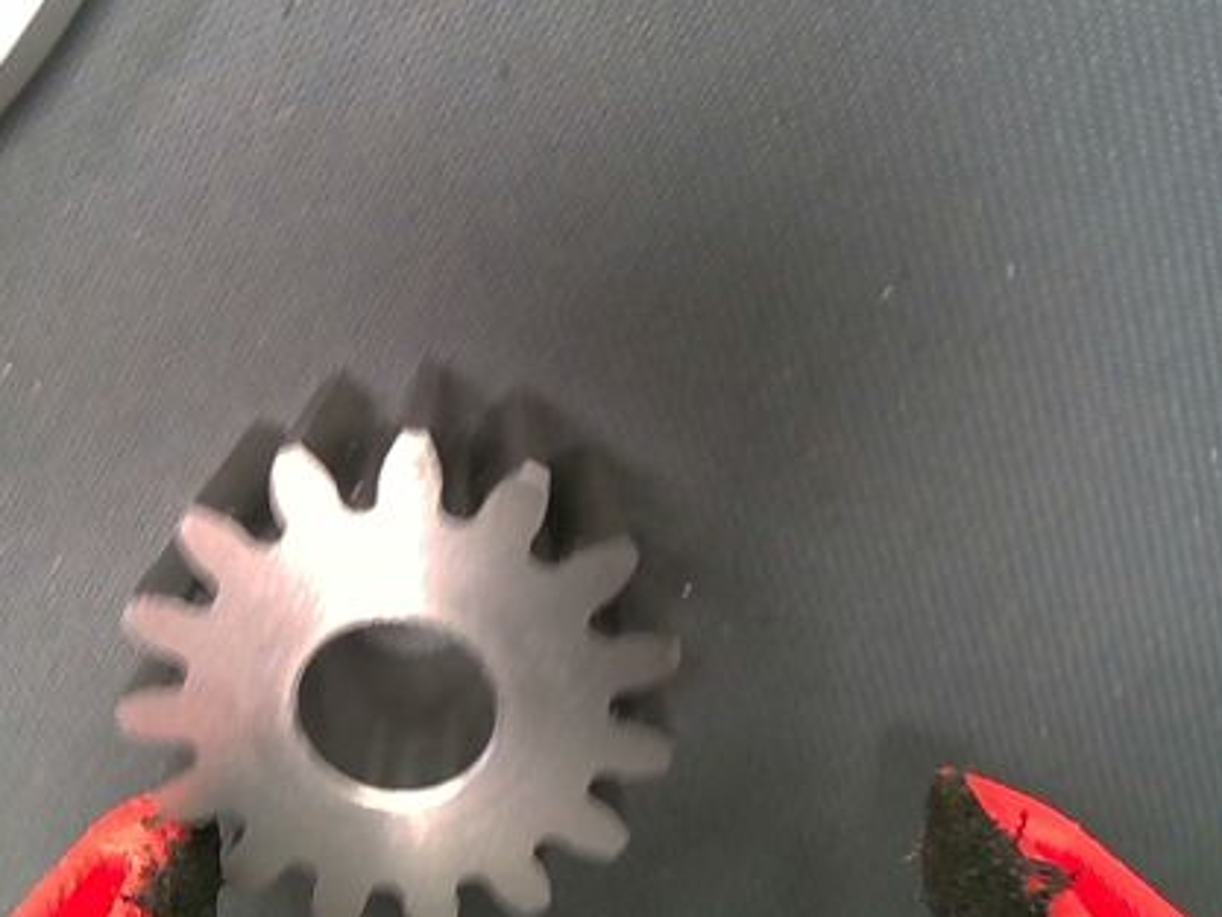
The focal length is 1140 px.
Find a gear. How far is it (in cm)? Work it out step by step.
Location: (443, 599)
Endpoints: (195, 570), (592, 784)
Size in pixels = sqrt((592 - 195)^2 + (784 - 570)^2) = 451 px
Real size ≈ 3.4 cm
Distance = focal length * real size / size in pixels = 1140 * 3.4 / 451 = 8.6 cm
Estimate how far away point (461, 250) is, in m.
0.095
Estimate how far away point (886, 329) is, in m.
0.097
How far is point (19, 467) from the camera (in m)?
0.101
